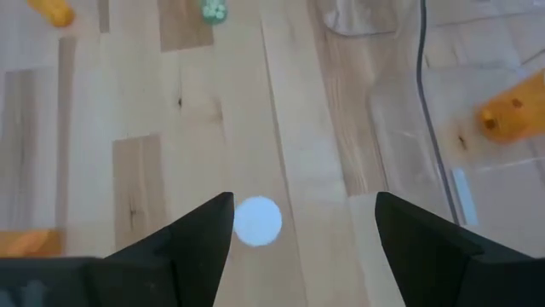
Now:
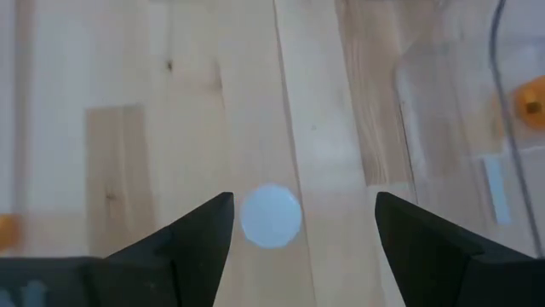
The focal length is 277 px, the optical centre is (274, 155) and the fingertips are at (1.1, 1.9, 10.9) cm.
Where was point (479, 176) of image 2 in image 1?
[451, 184]
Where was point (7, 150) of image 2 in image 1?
[52, 175]
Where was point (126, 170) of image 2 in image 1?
[146, 190]
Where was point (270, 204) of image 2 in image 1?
[257, 211]
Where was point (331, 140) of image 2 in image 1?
[316, 157]
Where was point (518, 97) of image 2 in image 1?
[478, 115]
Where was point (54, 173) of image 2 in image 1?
[88, 193]
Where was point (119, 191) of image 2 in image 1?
[140, 207]
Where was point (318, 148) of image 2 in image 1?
[305, 165]
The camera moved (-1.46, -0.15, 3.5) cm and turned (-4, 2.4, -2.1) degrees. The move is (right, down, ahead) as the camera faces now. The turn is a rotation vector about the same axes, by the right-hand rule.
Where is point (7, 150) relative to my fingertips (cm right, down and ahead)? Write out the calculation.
Same point in image 1: (52, 175)
Lens distortion: small
Corrected for the turn = (52, 175) rotated by (4, -2.4, 2.1) degrees = (32, 147)
Disparity in x = 32 - 7 = 25 px
Pixels from centre = 32 - 274 = -242 px
Depth = (focal length · move right - pixels from centre · move ahead) / disparity = (277 · (-1.46) - (-242) · 3.5) / 25 = (-404.42 - (-847)) / 25 = 442.58 / 25 = 17.7 cm
Right of the camera ≈ -17.3 cm
Down from the camera ≈ -0.3 cm
From the fingertips = (right, down, depth) - fingertips = (-17.3, -0.3, 17.7) - (1.1, 1.9, 10.9) = (-18.4, -2.2, 6.8) cm
Would the fingertips close on that exact spot? no
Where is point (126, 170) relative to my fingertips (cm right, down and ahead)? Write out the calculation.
Same point in image 1: (146, 190)
Lens distortion: small
Corrected for the turn = (146, 190) rotated by (4, -2.4, 2.1) degrees = (132, 166)
Disparity in x = 132 - 126 = 6 px, too small to triangulate
Depth by eye ≈ 17.6 cm
Right of the camera = (x - centre x) · depth / focal length = (126 - 274) · 17.6 / 277 = -9.4 cm
Down from the camera = (y - centre y) · depth / focal length = (170 - 155) · 17.6 / 277 = 1.0 cm
From the fingertips = (right, down, depth) - fingertips = (-9.4, 1.0, 17.6) - (1.1, 1.9, 10.9) = (-10.5, -0.9, 6.7) cm
Would the fingertips close on that exact spot? no
